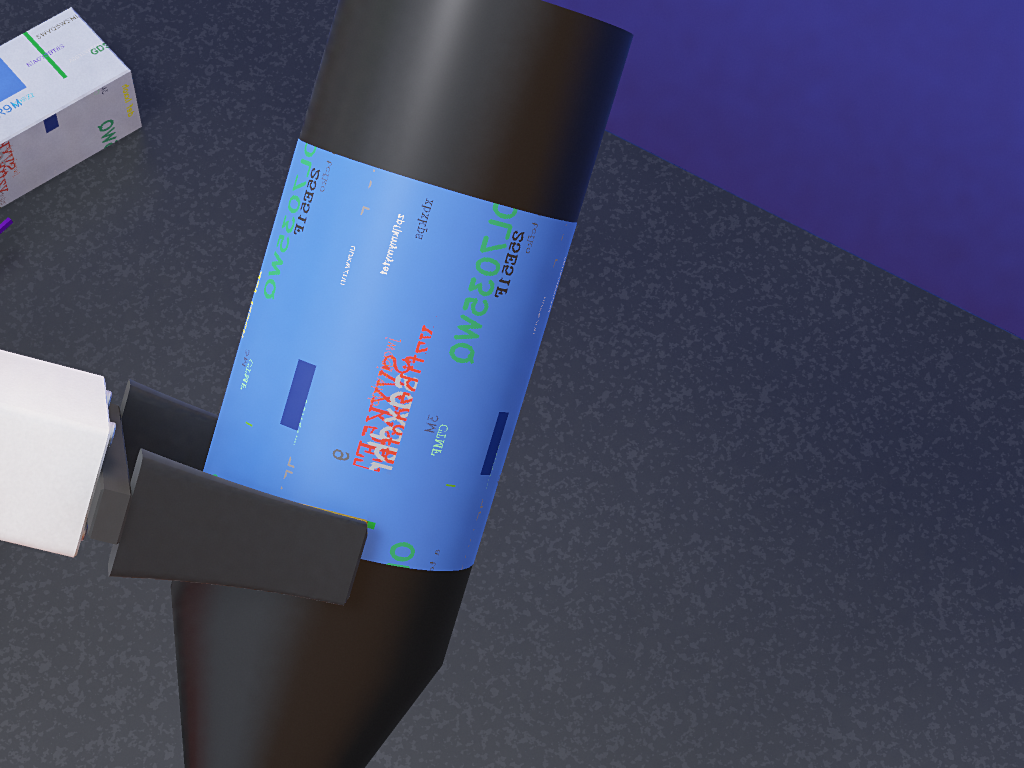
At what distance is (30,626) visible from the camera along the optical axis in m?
0.791

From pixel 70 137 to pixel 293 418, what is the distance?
0.488 metres

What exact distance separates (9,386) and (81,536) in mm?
35

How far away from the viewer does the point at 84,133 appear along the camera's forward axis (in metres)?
0.896

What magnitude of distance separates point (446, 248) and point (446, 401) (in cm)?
3.1

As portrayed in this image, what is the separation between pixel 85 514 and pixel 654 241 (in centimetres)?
49.4

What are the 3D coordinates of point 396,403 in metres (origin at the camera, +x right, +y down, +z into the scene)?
(-0.023, 0.004, 0.432)

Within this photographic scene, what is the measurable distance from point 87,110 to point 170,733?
26.6 cm

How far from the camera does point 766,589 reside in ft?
2.637

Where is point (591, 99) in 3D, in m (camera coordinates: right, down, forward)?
(0.016, -0.057, 0.438)

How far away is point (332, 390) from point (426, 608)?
5.0 centimetres

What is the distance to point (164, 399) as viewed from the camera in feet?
1.594

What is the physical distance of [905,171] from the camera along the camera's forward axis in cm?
103.7

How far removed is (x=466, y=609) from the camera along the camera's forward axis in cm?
79.8

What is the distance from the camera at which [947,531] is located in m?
0.818

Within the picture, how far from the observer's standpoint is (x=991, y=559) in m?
0.812

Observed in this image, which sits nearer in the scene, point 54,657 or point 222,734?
point 222,734

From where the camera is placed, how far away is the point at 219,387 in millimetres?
848

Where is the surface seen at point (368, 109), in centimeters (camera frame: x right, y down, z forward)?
(-2.8, -5.4, 42.9)
